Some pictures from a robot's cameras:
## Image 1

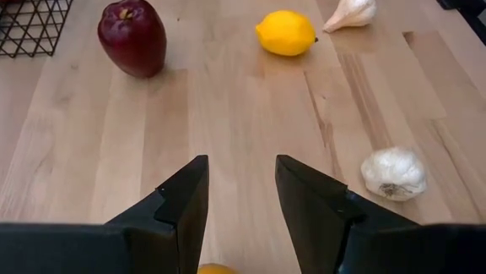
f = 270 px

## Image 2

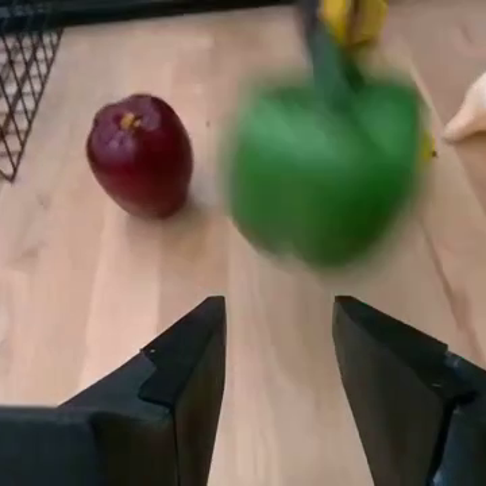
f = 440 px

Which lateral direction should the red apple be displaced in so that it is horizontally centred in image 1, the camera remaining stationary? right
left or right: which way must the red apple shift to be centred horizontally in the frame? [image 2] right
